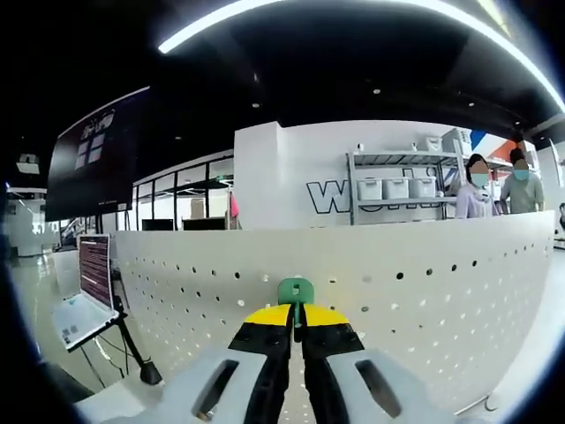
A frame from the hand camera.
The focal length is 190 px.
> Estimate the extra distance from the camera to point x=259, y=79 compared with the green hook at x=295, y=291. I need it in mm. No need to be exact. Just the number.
1661
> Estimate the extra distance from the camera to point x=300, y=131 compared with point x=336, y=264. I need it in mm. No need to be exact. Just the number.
2547
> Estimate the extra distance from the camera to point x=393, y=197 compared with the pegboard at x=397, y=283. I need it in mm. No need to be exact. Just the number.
1734
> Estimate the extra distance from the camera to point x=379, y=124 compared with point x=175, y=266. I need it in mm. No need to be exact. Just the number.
2207
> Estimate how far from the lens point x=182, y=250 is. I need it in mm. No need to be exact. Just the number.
161
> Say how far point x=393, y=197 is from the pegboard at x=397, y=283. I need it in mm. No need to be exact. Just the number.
2035
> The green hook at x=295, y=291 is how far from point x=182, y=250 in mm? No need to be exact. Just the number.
120
